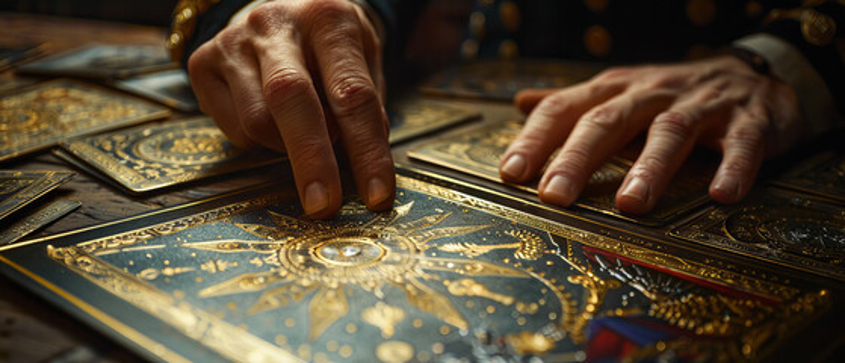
Question: Looking at this photo, what's the depth of the ornate gold card at column 599, row 186, in cm? Number only.
Answer: 33.7

